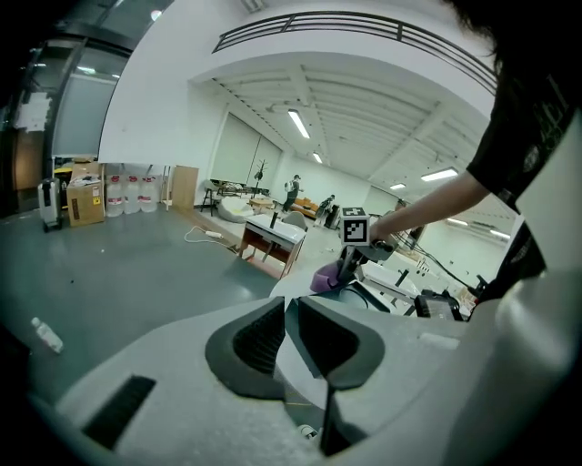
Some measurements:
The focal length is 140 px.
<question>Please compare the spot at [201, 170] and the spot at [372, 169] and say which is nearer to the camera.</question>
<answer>The spot at [201, 170].</answer>
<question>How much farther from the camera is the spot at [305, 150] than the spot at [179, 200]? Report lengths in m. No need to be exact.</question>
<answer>2.2 meters.</answer>
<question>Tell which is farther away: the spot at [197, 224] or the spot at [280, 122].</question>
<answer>The spot at [280, 122].</answer>
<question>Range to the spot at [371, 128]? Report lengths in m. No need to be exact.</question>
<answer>2.0 meters.</answer>
